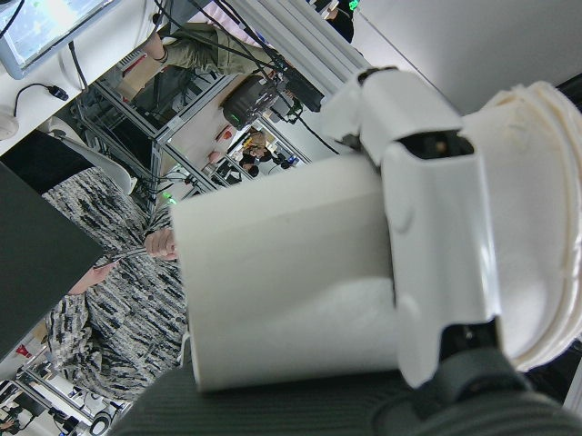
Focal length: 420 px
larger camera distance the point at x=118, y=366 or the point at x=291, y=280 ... the point at x=118, y=366
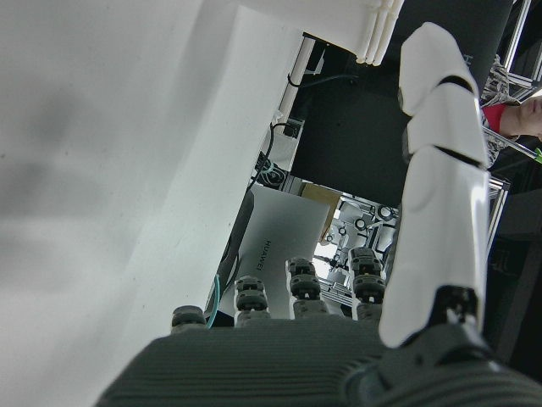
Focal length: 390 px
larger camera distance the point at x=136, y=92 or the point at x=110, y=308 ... the point at x=110, y=308
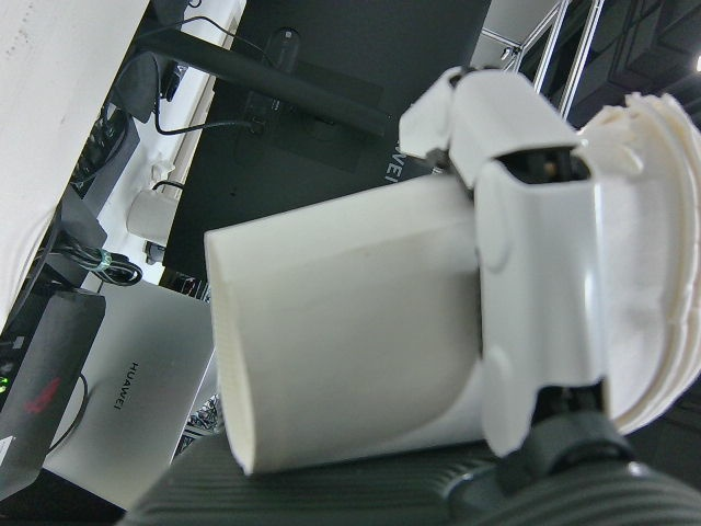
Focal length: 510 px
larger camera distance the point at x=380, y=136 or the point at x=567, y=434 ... the point at x=380, y=136
